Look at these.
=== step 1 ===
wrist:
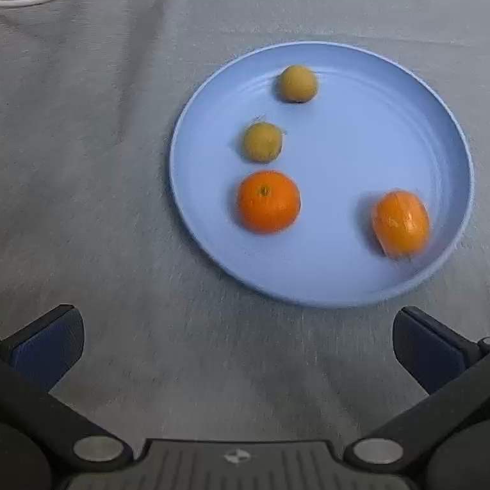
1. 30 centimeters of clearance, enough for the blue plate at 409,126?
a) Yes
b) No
a) Yes
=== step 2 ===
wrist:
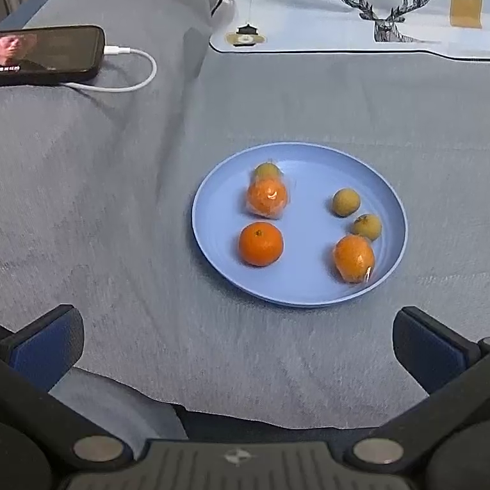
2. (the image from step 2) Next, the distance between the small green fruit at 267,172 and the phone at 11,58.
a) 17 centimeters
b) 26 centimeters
b) 26 centimeters
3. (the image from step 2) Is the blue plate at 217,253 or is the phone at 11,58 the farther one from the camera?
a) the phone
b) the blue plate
b) the blue plate
